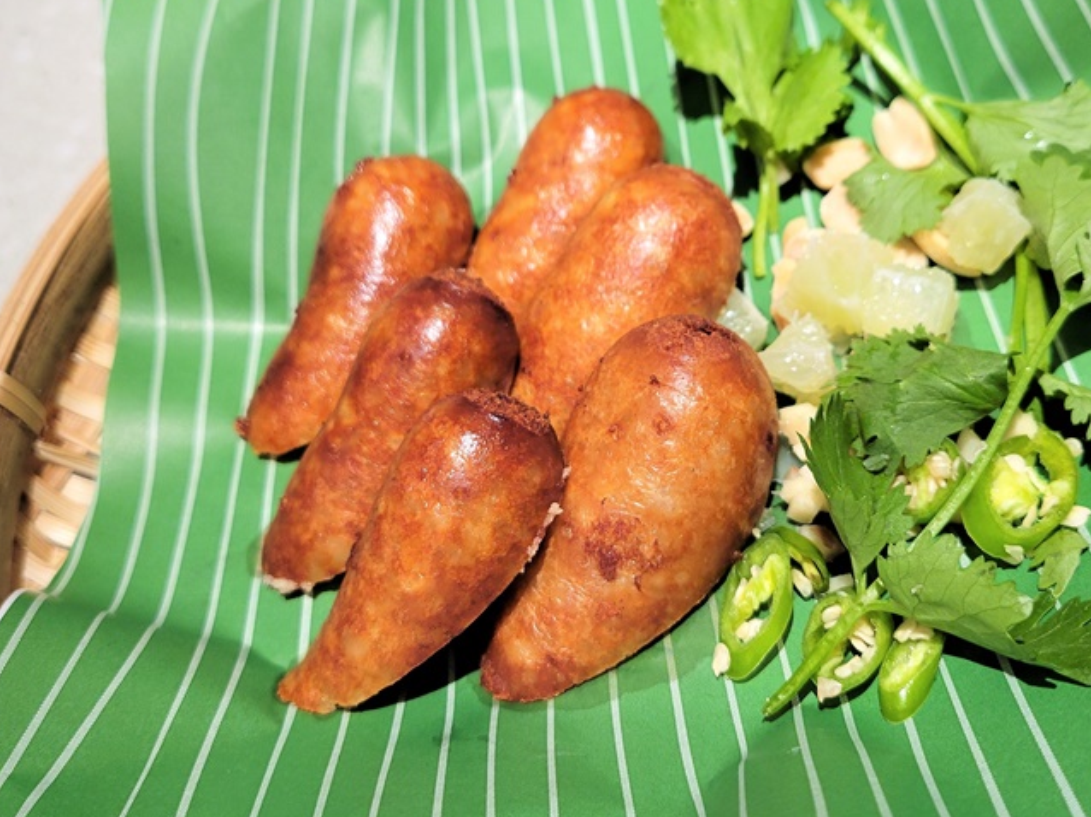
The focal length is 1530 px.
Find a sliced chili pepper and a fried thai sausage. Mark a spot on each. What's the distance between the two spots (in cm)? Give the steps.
Sliced chili pepper: pixel (756, 607), depth ≈ 20.6 cm
Fried thai sausage: pixel (642, 505), depth ≈ 19.9 cm
Offset in the image plane ≈ 2.1 cm
Depth offset = 20.6 - 19.9 = 0.7 cm
Straight-line distance = √(offset in the image plane² + depth offset²) = √(2.1² + 0.7²) = 2.2 cm
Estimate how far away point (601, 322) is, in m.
0.223
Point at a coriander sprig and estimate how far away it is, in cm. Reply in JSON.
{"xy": [758, 70], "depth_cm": 25.1}
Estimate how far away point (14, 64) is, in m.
0.336
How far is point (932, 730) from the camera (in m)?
0.192
